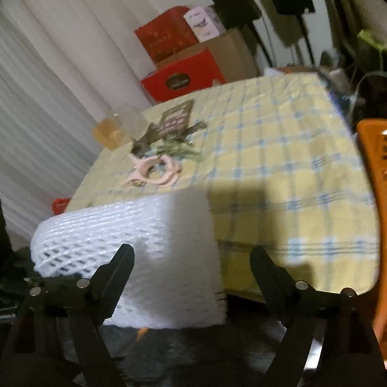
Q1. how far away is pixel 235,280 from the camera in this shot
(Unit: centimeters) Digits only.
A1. 13.3

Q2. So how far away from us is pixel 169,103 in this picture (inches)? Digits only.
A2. 17.6

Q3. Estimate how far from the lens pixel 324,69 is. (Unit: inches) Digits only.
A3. 17.3

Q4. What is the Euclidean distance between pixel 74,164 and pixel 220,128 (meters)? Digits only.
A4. 0.600

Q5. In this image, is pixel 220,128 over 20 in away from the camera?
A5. nope

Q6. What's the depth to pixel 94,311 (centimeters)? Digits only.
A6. 5.3

